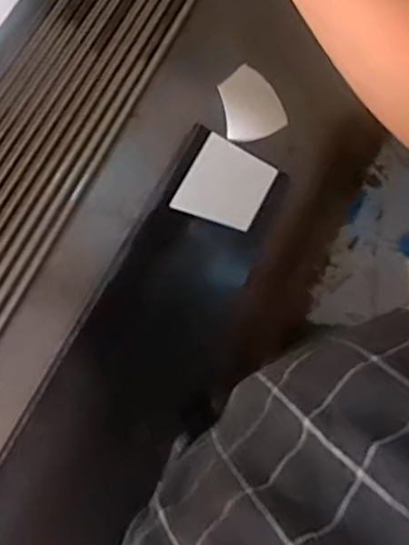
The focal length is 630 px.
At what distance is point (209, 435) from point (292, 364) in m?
0.060

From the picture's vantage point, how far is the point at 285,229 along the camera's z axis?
53.3cm

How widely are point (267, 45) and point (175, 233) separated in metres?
0.183

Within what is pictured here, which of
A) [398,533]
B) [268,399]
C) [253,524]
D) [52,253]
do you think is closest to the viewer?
[398,533]

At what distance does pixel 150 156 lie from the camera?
20.85 inches

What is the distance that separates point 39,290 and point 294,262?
0.685ft

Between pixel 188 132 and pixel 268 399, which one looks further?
pixel 188 132

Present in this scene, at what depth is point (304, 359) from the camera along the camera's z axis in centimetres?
31.7

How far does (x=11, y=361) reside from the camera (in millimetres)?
509

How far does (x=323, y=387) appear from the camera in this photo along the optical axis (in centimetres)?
29.3

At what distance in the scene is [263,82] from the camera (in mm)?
543

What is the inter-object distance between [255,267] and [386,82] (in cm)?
21.4

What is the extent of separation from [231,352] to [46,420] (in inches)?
6.11

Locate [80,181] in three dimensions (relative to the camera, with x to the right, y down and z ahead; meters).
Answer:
(-0.105, -0.077, 0.520)

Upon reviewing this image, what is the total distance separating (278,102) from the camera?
0.544m

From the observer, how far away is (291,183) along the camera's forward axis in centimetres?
54.1

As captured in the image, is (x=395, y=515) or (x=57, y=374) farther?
(x=57, y=374)

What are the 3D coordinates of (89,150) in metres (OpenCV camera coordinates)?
(-0.098, -0.104, 0.523)

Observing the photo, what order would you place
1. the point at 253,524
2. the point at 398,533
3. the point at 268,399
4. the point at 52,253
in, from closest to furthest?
the point at 398,533 < the point at 253,524 < the point at 268,399 < the point at 52,253

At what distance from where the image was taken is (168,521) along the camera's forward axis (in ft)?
1.008

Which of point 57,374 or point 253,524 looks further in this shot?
point 57,374

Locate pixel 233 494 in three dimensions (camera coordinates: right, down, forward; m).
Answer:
(0.009, 0.089, 0.289)

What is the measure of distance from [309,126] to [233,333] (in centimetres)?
18.5
